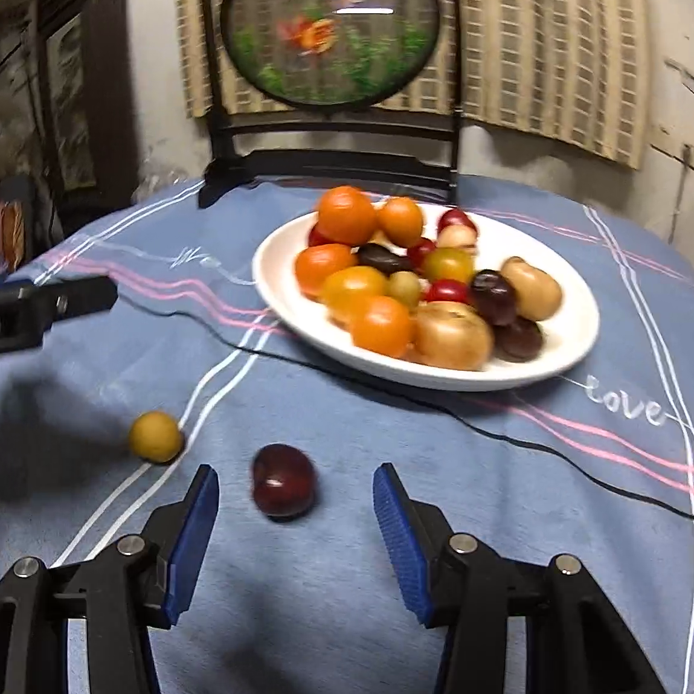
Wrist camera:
- How far into the scene is the dark brown round fruit at column 519, row 340, counting from the camera? Say it as you would aloud.
- Nineteen centimetres
- What is the distance between the camera and the white plate? Say it as you would aloud.
- Twenty centimetres
- check: width of the dark red fruit at column 284, row 476 < 4 centimetres? (yes/no)
- Yes
